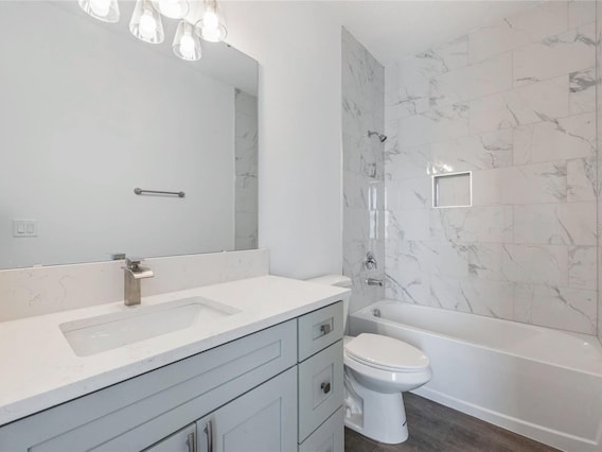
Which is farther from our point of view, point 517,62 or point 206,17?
point 517,62

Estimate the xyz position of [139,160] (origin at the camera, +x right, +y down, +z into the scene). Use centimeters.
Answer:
(-64, -26, 111)

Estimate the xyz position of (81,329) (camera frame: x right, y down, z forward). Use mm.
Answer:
(-661, 310, 838)

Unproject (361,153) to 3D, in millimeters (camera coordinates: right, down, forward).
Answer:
(525, -630, 2478)

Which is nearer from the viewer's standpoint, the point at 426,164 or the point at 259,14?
the point at 259,14

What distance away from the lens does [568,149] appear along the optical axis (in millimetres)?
1969

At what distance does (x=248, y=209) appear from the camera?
4.97 ft

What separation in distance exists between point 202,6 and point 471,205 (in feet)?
7.47

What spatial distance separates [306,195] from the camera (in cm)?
188

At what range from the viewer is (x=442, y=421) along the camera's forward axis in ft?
5.73

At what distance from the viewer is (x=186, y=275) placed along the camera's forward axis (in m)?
1.22

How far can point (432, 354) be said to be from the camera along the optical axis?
1.93m

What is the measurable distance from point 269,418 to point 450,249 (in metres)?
2.13

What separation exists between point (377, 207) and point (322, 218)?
0.89 m

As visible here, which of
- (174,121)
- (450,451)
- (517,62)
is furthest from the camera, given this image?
(517,62)

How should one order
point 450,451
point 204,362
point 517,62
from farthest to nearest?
point 517,62 → point 450,451 → point 204,362

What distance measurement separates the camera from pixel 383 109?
280 cm

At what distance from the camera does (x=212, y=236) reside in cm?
135

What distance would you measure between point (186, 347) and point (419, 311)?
92.1 inches

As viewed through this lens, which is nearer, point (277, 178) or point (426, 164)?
point (277, 178)

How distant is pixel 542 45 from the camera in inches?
81.1

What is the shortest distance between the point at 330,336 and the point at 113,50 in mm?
1363

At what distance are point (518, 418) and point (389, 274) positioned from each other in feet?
4.42
